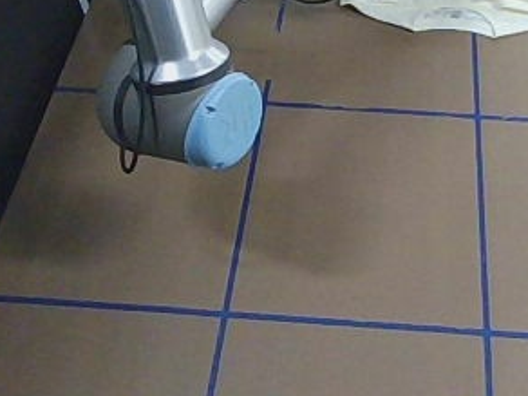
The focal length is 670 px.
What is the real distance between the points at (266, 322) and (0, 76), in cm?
63.5
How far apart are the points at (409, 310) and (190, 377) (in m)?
0.34
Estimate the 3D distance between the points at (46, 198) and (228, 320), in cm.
39.2
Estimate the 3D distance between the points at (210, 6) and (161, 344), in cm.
50.6
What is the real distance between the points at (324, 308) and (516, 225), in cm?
34.6
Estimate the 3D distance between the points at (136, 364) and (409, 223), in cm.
47.1
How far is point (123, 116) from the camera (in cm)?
80.3
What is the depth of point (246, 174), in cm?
116.1
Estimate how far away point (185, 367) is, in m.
0.98
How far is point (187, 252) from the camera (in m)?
1.08
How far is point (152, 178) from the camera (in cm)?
115.8
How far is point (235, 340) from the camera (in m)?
1.00
